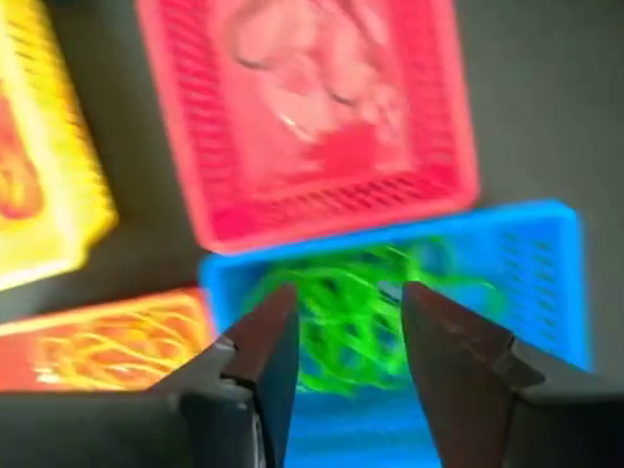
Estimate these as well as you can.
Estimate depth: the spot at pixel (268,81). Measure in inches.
About 8.6 inches

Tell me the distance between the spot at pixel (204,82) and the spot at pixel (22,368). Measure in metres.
About 0.204 metres

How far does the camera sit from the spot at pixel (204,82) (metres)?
About 0.195 metres

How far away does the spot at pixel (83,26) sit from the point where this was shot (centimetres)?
About 22.4 centimetres

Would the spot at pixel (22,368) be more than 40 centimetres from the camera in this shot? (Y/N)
N

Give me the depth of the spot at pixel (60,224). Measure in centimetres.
About 18.1 centimetres

